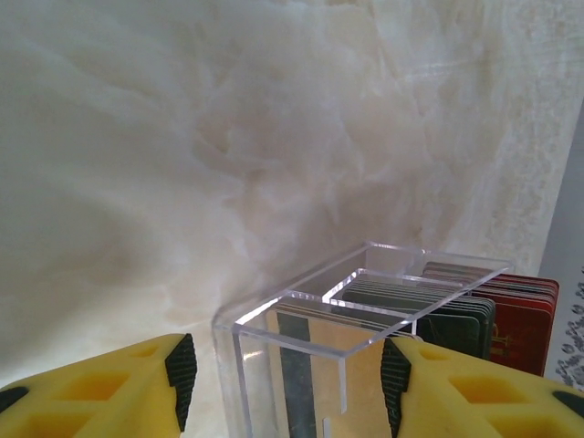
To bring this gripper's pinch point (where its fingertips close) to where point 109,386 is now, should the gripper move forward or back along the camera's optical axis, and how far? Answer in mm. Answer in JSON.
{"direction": "back", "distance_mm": 22}

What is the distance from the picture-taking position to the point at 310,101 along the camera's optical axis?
14.3 centimetres

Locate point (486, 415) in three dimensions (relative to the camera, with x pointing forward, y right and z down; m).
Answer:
(0.057, 0.032, 0.031)

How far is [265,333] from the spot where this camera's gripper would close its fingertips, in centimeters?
5.0

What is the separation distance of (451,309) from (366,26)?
0.124 meters

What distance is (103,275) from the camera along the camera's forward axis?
0.101 metres

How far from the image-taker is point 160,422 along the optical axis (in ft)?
0.233

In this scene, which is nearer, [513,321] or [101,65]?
[101,65]

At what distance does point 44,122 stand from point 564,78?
1.639 ft

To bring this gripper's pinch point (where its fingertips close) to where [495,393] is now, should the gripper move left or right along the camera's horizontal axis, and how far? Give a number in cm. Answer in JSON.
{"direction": "right", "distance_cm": 3.9}

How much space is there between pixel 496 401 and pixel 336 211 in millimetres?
107

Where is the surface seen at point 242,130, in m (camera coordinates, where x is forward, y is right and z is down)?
(0.123, -0.015, -0.032)

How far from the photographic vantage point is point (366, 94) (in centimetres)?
16.5

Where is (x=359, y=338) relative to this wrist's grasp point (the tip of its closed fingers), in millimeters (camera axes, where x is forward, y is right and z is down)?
(28, 24, 5)

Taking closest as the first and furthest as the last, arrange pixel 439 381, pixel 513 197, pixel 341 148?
1. pixel 439 381
2. pixel 341 148
3. pixel 513 197

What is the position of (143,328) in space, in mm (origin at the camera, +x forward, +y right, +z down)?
(112, -45, 33)

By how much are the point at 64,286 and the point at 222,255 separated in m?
0.049

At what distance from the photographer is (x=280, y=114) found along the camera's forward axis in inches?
5.24

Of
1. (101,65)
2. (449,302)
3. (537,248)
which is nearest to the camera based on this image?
(101,65)

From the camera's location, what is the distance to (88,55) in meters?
0.089

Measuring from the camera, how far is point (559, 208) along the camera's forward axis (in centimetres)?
55.0

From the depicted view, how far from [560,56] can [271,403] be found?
1.445 ft

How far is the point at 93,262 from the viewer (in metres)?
0.098

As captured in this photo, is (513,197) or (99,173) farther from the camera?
(513,197)

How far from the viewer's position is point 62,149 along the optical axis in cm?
8.9

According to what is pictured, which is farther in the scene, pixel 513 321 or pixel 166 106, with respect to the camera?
pixel 513 321

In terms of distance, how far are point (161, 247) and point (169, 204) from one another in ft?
0.044
